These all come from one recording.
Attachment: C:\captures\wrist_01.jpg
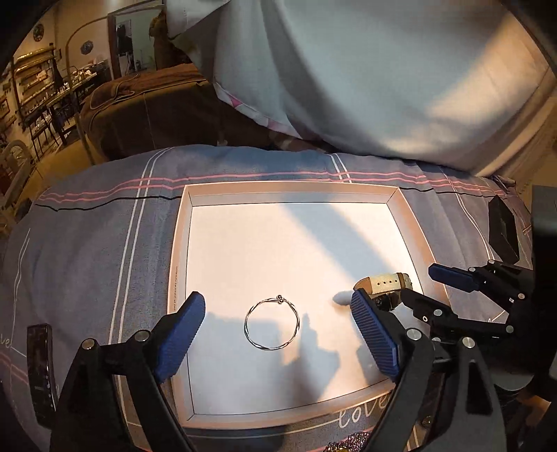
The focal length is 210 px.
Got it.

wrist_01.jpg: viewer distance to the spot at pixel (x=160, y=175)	27 cm
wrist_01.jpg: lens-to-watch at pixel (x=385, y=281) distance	17 cm
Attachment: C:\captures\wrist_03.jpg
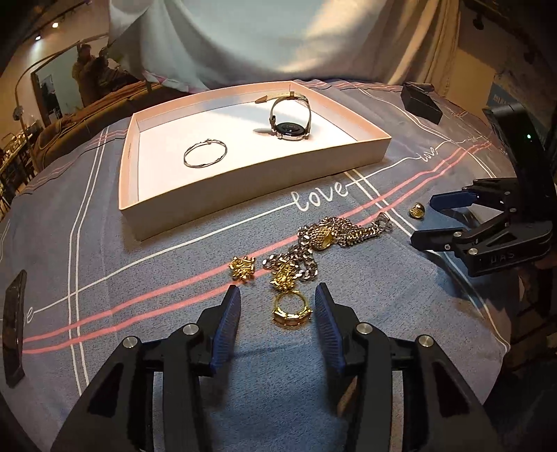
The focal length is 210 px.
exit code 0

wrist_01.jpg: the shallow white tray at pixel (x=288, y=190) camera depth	26 cm
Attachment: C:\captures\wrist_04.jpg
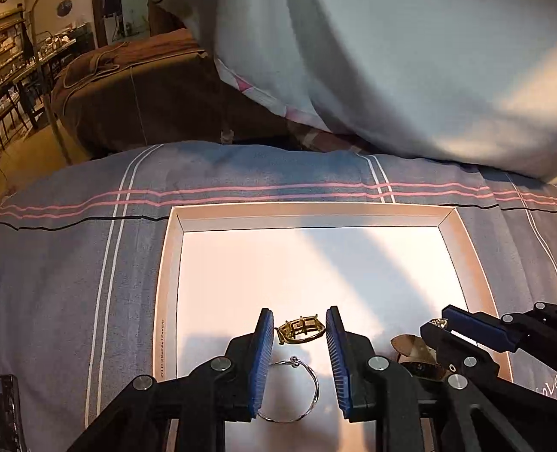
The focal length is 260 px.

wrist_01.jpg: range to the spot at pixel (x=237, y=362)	17 cm
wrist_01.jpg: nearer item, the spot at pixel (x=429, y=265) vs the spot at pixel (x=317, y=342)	The spot at pixel (x=317, y=342)
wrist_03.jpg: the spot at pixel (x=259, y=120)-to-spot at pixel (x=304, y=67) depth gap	13 cm
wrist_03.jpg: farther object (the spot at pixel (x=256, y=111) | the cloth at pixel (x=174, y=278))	The spot at pixel (x=256, y=111)
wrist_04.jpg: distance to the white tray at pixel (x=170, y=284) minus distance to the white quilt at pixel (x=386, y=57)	-5 cm
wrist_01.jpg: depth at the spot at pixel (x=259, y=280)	21 cm
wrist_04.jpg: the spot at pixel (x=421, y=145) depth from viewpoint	33 cm
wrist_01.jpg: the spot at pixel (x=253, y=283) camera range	21 cm
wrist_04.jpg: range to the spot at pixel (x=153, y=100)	78 cm
